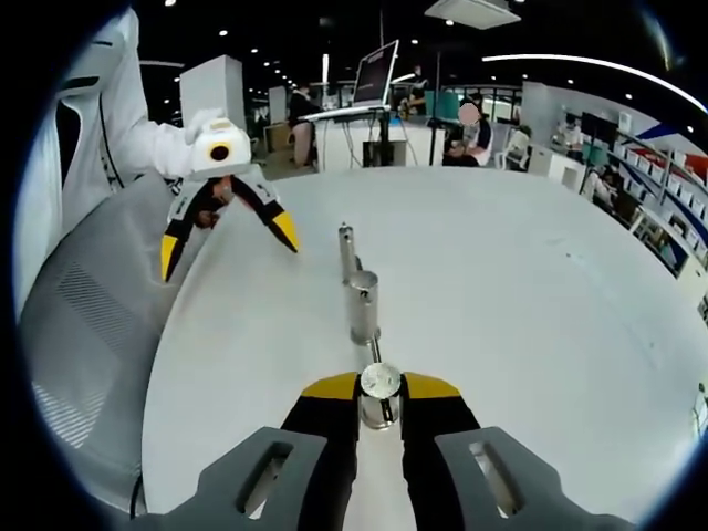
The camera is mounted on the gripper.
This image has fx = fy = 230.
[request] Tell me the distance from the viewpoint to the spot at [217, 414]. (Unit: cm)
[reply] Its depth is about 13.0 cm.
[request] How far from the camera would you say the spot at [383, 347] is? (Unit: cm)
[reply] 18.7 cm or so.
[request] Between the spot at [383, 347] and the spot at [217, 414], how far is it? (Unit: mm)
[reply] My estimate is 150 mm.
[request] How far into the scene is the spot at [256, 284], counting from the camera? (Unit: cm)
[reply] It's about 24.9 cm away.
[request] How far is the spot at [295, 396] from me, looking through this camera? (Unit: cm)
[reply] Somewhere near 15.1 cm.
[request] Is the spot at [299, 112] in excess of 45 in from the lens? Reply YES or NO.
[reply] YES
